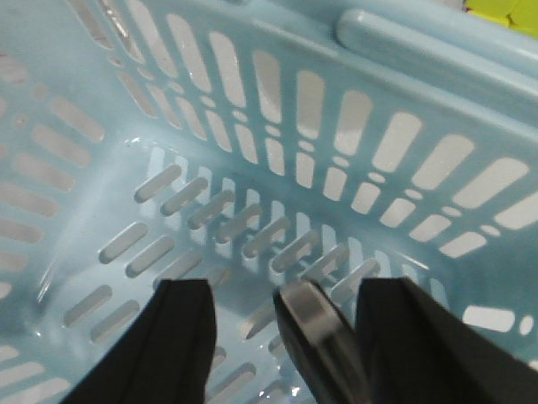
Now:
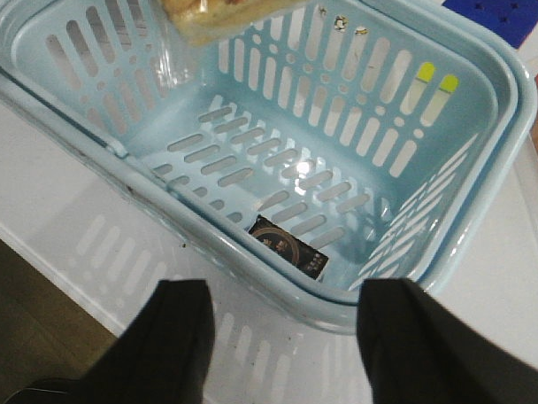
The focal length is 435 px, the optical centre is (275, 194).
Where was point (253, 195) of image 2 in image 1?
[236, 313]
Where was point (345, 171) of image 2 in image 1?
[367, 242]
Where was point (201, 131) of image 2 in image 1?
[142, 218]
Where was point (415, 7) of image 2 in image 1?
[478, 64]
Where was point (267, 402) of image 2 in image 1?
out of view
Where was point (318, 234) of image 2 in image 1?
hidden
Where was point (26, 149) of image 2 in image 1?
out of view
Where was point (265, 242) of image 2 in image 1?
out of view
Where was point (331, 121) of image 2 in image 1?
[332, 188]
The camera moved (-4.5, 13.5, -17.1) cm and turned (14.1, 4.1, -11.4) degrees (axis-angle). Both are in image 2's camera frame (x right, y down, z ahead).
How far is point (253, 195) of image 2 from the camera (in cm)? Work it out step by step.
Same point in image 1: (236, 313)
Lens distortion: small
Corrected for the turn = (236, 313) rotated by (-14.1, -4.1, 11.4) degrees = (162, 425)
Shift in y = 425 - 195 = 230 px
Pixels from centre = 425 - 194 = 231 px
Depth = (focal length · move down - pixels from centre · move ahead) / shift = (435 · 13.5 - 231 · (-17.1)) / 230 = (5872.5 - (-3950.1)) / 230 = 9822.6 / 230 = 42.7 cm
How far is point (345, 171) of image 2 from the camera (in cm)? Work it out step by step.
Same point in image 1: (367, 242)
Lens distortion: small
Corrected for the turn = (367, 242) rotated by (-14.1, -4.1, 11.4) degrees = (317, 369)
Shift in y = 369 - 171 = 198 px
Pixels from centre = 369 - 194 = 175 px
Depth = (focal length · move down - pixels from centre · move ahead) / shift = (435 · 13.5 - 175 · (-17.1)) / 198 = (5872.5 - (-2992.5)) / 198 = 8865 / 198 = 44.8 cm
